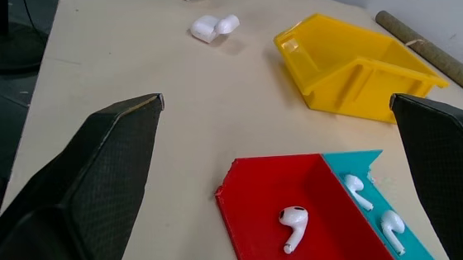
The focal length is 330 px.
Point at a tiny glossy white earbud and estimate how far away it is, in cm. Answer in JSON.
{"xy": [392, 224], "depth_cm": 24.9}
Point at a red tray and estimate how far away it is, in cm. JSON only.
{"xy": [341, 245], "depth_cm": 21.5}
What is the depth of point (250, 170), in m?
0.21
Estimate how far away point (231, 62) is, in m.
0.41
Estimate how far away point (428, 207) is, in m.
0.08
